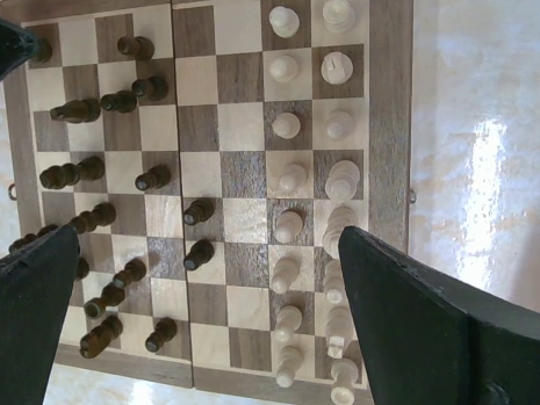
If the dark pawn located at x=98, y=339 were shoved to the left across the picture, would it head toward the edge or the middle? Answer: the edge
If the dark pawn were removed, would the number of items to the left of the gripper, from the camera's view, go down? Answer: yes
